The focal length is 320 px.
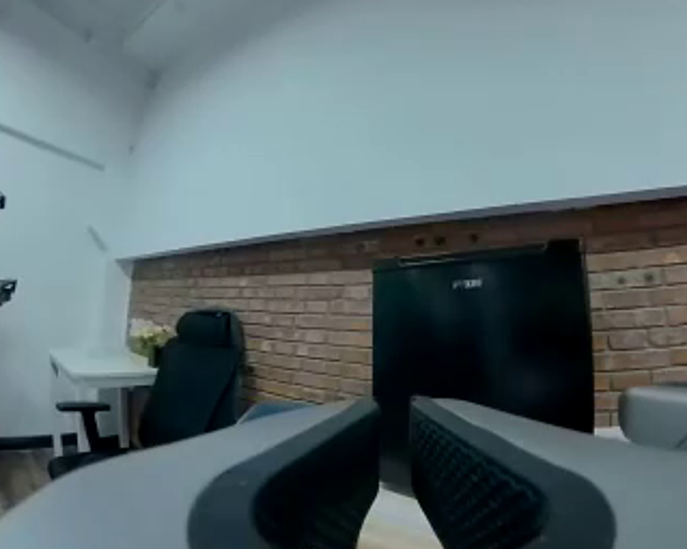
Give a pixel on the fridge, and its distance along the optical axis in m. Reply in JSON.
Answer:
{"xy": [483, 341], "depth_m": 0.533}

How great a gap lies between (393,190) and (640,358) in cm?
93.4

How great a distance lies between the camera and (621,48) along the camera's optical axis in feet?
2.14

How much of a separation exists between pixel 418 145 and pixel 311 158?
0.48 metres

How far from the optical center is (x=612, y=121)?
682 mm

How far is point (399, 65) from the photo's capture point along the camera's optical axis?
1107mm

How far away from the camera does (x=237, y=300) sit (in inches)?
64.12

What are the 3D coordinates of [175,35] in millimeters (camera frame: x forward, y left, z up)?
(2106, 1414, 1856)

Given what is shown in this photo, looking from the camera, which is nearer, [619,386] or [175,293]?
[619,386]

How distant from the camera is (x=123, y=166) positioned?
7.998 ft

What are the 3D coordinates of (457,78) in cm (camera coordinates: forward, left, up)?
(96.7, -38.7, 68.7)

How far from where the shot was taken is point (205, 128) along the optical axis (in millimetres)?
1839

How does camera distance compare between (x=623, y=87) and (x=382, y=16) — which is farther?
(x=382, y=16)

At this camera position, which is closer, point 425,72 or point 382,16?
point 425,72

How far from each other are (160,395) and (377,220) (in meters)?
1.31

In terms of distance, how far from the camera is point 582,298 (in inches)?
17.47

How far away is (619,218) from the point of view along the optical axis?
2.461ft

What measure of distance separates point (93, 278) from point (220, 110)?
1627mm
